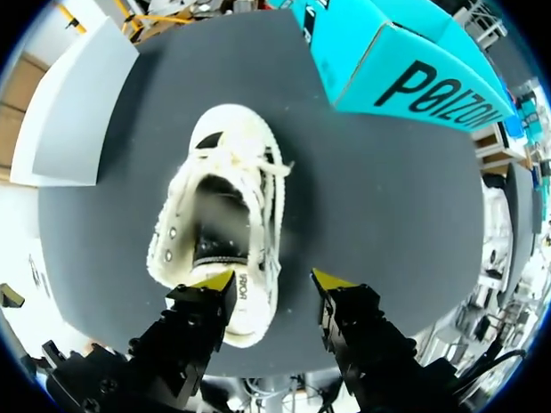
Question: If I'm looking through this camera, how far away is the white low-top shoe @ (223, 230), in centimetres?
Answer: It's 13.8 centimetres away.

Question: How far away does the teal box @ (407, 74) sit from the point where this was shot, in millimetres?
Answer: About 119 millimetres.

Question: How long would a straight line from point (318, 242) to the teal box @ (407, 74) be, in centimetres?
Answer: Close to 21.7 centimetres.

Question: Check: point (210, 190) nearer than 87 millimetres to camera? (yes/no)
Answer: no

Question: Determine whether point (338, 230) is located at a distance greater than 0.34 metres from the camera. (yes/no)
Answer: no

